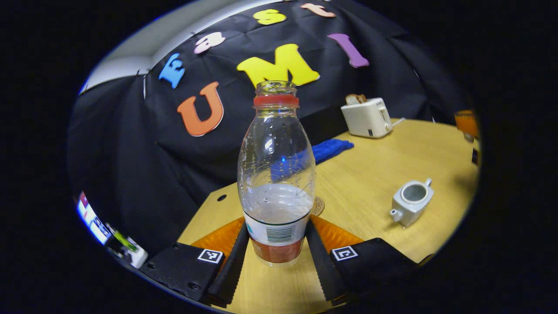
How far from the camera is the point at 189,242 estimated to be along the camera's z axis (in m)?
0.281

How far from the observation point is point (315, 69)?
55.7 centimetres

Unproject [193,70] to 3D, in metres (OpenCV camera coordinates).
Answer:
(-0.481, -0.582, 0.519)

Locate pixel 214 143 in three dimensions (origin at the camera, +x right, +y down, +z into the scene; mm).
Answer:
(-314, -96, 629)

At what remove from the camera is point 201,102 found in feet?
1.877

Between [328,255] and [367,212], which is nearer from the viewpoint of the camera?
[328,255]

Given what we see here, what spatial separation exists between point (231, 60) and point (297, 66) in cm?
33.7

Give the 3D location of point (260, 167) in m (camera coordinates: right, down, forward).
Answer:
(-0.011, 0.005, 0.084)

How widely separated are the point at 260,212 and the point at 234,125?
601 mm

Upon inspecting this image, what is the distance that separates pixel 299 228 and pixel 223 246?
0.061m

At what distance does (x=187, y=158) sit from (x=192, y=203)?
31.6 cm

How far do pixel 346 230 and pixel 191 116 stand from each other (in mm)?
797

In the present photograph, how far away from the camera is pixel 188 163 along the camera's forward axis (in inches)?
25.89

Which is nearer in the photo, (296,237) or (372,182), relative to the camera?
(296,237)

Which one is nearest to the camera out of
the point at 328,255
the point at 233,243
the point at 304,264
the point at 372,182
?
the point at 328,255

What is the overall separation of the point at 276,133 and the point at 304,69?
26.69 inches

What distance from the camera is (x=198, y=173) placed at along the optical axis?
685mm

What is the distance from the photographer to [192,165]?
663 mm

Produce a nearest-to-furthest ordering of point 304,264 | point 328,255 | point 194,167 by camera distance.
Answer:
point 328,255 < point 304,264 < point 194,167

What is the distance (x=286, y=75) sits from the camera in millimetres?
547

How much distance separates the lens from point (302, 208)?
93 millimetres

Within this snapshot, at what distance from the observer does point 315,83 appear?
23.08 inches

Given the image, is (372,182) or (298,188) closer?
(298,188)
